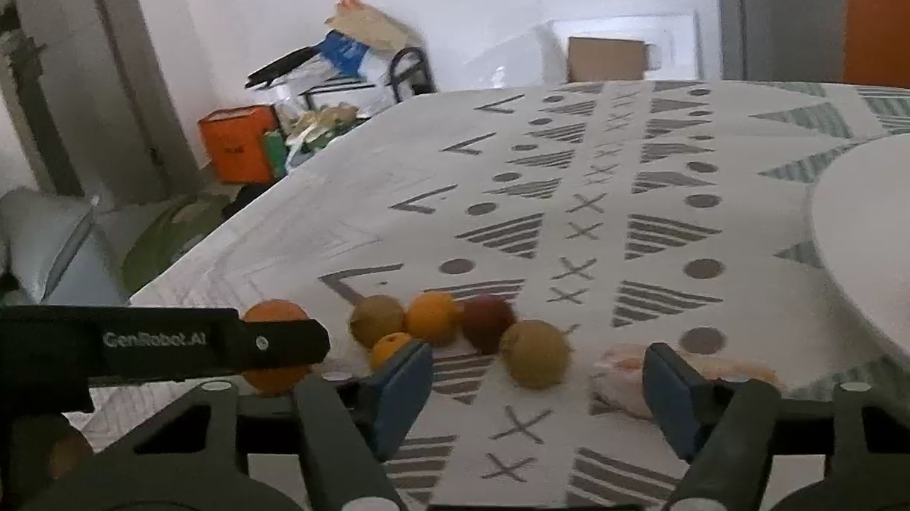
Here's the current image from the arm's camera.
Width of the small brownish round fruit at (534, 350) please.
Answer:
2.5 cm
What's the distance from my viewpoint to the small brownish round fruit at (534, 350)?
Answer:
21.0 cm
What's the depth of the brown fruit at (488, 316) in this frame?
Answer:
23.3 cm
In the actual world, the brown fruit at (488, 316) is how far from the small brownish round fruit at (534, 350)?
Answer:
3.1 cm
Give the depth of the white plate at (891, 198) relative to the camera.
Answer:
24.2 cm
